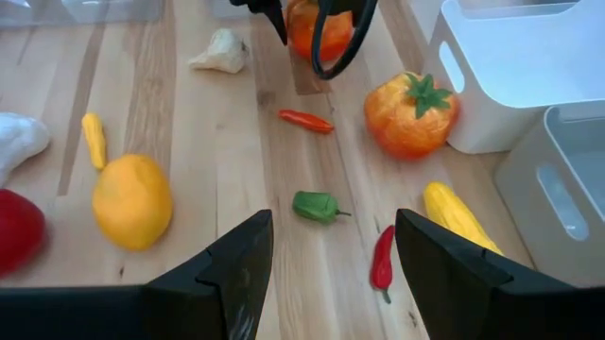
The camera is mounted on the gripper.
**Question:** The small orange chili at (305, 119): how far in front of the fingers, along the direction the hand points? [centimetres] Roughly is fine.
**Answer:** 21 centimetres

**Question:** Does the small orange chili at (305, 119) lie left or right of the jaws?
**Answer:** left

